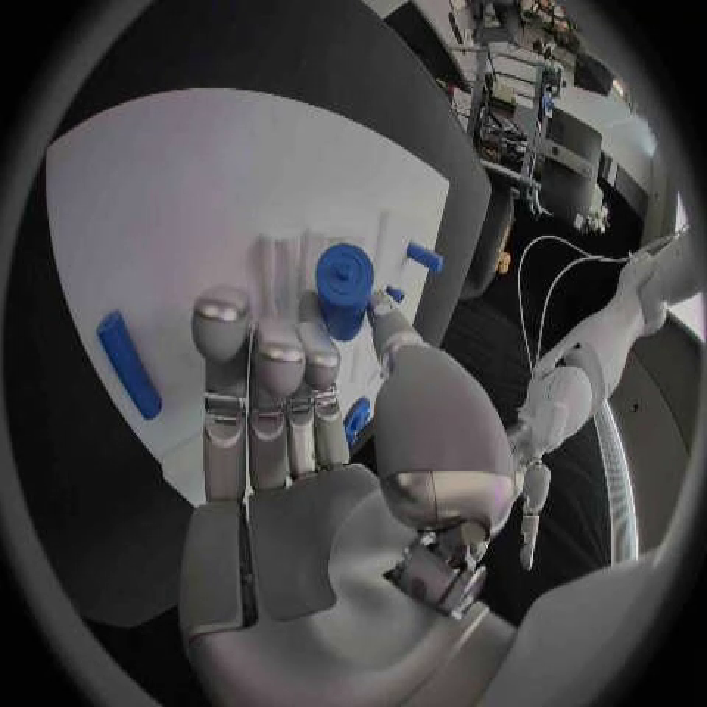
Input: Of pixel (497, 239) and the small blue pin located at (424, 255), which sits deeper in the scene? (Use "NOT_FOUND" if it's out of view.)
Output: pixel (497, 239)
